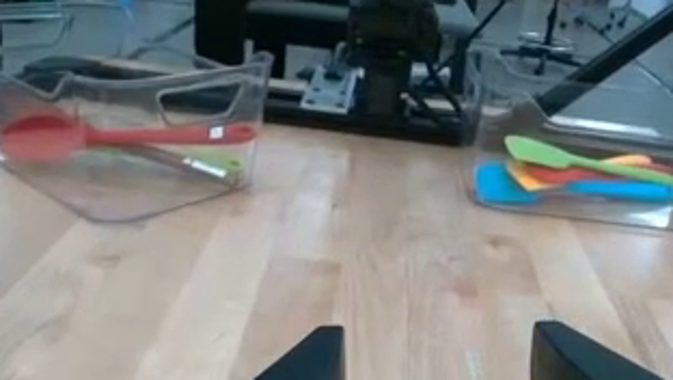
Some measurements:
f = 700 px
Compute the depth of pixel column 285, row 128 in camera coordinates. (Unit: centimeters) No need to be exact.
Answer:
Close to 72 centimeters.
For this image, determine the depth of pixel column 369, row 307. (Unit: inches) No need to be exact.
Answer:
Around 17 inches.
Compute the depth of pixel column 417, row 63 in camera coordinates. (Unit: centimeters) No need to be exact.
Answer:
77 centimeters.
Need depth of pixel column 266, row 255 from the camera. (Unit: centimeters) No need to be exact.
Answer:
It's about 48 centimeters away.
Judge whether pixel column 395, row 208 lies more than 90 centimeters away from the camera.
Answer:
No
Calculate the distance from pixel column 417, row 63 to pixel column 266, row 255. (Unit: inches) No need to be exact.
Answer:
Close to 15 inches.
